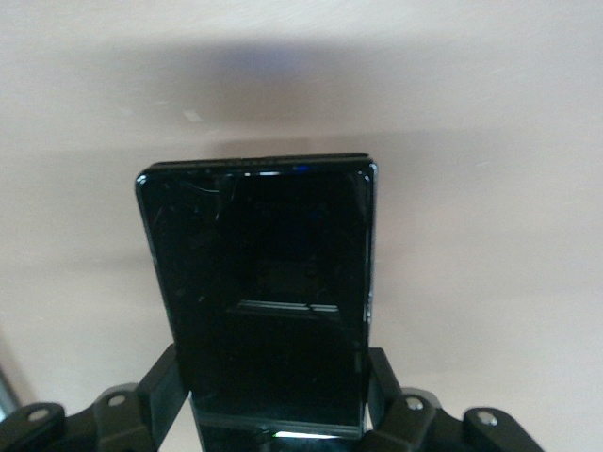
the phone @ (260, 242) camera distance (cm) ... 11.0
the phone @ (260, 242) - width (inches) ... 2.7
